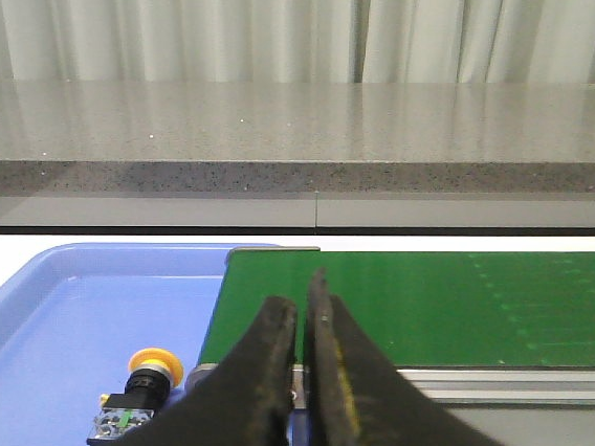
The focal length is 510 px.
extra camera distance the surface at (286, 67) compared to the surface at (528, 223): 19.4 inches
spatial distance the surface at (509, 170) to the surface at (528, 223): 3.1 inches
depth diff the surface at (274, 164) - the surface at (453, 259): 6.6 inches
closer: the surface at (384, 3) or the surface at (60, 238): the surface at (60, 238)
